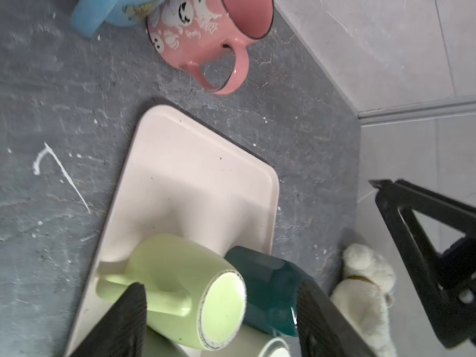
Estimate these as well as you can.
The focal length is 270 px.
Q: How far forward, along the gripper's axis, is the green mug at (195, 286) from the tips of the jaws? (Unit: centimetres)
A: 7.9 centimetres
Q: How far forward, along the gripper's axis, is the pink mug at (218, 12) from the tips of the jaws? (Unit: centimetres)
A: 19.6 centimetres
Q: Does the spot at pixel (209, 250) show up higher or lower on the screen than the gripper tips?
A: Higher
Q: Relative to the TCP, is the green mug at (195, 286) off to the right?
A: No
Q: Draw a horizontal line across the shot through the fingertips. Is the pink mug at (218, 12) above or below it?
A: Above
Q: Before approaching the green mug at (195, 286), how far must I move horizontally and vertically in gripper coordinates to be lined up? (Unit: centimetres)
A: Left by 2.1 centimetres, then down by 9.7 centimetres
